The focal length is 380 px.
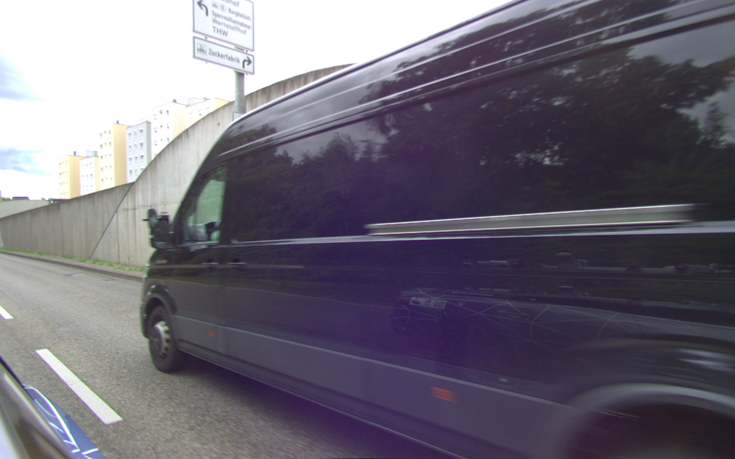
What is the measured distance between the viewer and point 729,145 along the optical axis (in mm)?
1245

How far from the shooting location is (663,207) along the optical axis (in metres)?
1.35

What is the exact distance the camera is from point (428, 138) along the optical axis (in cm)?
214

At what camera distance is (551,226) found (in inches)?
62.2

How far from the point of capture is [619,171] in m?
1.43

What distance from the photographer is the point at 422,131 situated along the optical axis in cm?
201

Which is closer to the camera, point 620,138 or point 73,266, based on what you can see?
point 620,138

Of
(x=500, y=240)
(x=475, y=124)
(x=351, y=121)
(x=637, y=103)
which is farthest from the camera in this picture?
(x=351, y=121)

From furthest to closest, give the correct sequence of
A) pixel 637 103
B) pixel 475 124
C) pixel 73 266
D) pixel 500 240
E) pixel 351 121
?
pixel 73 266
pixel 351 121
pixel 475 124
pixel 500 240
pixel 637 103

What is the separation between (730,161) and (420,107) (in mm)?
1307

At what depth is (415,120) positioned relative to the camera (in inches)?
81.5

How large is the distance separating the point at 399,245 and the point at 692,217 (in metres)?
1.18

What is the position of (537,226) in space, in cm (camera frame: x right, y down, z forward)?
(73, -1, 159)

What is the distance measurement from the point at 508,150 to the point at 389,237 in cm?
74

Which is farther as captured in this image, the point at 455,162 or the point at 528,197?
the point at 455,162

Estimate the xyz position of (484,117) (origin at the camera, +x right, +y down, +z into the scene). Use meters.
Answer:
(0.57, -0.50, 1.78)

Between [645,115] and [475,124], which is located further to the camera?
[475,124]

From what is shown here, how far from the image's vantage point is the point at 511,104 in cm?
171

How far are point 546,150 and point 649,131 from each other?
0.35m

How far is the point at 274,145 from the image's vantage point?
287 cm

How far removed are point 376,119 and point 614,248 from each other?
4.57 feet

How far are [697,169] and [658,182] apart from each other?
11 cm

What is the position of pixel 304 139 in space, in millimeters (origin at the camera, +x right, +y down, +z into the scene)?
(-402, -601, 2658)
